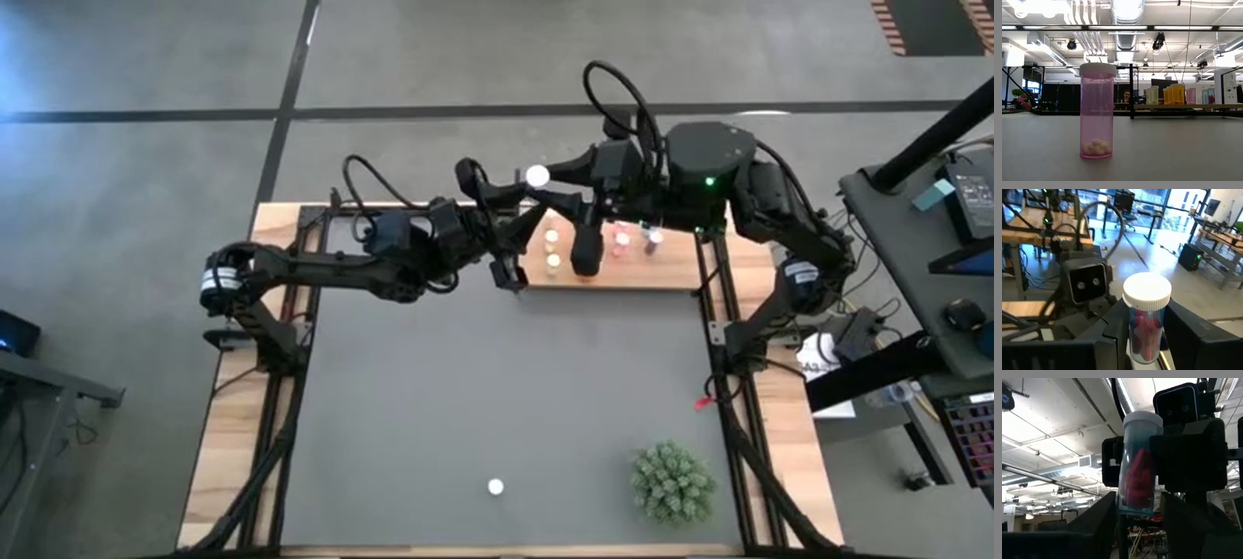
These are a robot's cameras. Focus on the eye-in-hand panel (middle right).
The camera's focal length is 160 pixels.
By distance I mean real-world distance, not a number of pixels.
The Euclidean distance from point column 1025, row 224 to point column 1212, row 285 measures three hundred twenty-two centimetres.
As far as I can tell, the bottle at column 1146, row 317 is nine centimetres from the camera.
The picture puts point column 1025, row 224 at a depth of one hundred seventy-five centimetres.
